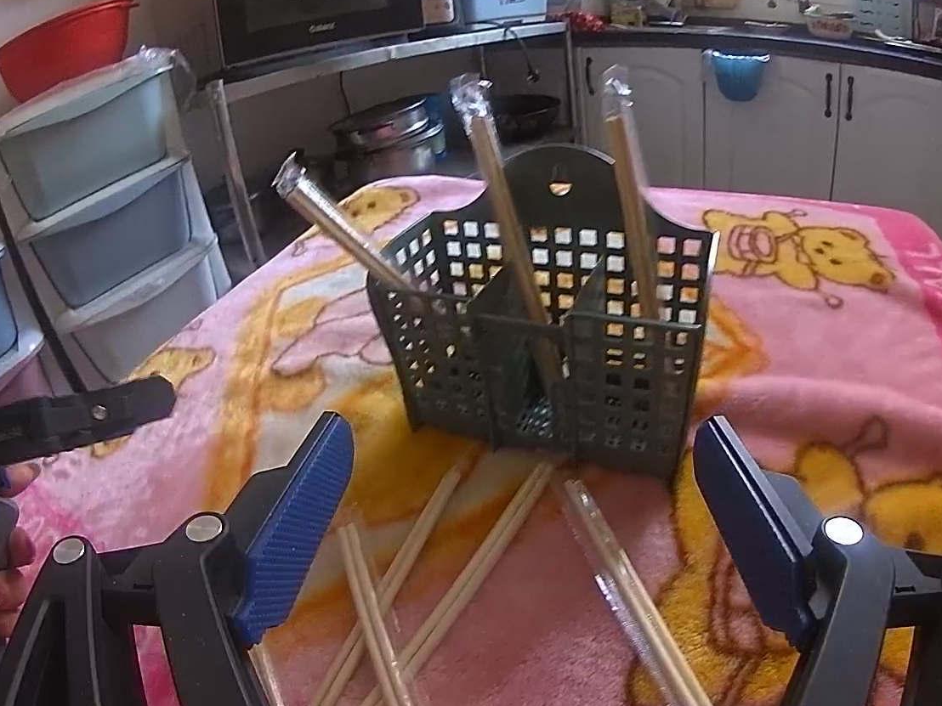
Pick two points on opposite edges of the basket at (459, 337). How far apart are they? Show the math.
Real size ≈ 17.4 cm
Edges: (510, 445), (568, 146)
Apparent size = √((568 - 510)² + (445 - 146)²) = 305 px
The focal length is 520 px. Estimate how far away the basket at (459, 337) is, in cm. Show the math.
Depth = focal length · real size / apparent size = 520 · 17.4 / 305 = 29.7 cm
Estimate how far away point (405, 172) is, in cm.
110.2
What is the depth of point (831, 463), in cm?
25.5
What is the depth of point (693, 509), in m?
0.248
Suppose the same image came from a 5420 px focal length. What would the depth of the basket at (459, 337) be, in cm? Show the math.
Depth = focal length · real size / apparent size = 5420 · 17.4 / 305 = 309.2 cm
